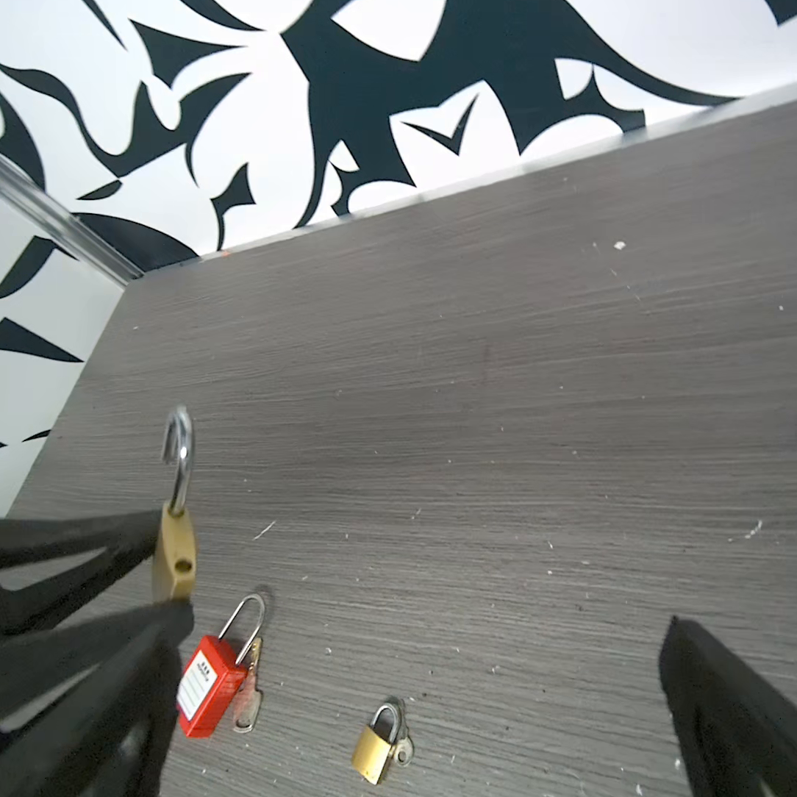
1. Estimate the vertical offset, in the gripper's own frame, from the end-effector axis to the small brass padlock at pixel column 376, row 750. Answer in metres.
down: 0.225
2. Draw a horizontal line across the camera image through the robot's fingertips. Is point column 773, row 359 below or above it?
above
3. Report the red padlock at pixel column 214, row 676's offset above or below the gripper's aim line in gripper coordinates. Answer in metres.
down: 0.246
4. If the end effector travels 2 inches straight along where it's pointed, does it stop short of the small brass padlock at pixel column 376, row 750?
yes
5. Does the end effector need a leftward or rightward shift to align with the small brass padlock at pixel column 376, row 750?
left
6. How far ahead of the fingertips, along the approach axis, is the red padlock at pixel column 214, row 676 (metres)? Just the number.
0.154
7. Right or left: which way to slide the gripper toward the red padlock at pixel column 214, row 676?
left
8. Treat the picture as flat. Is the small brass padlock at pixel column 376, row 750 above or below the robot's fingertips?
below
